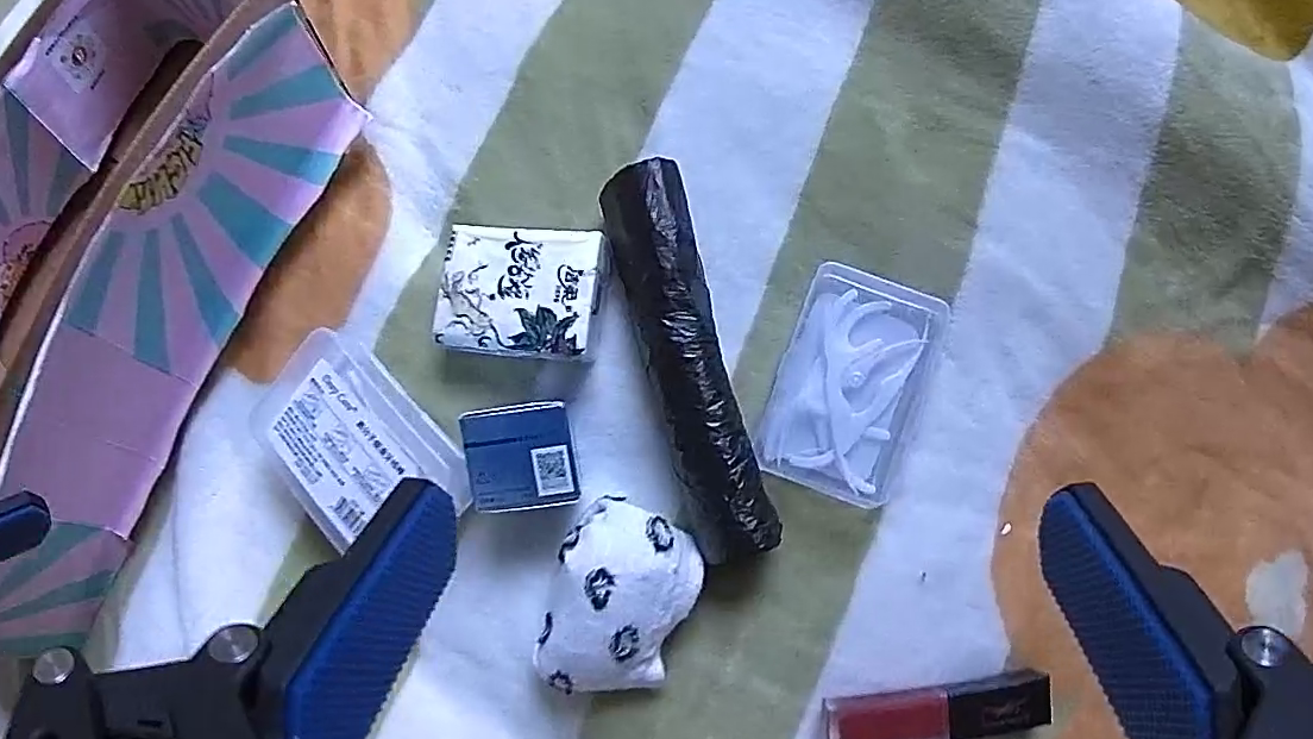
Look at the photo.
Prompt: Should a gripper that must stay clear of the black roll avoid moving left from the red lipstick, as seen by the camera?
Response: Yes.

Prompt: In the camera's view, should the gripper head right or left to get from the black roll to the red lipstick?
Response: Right.

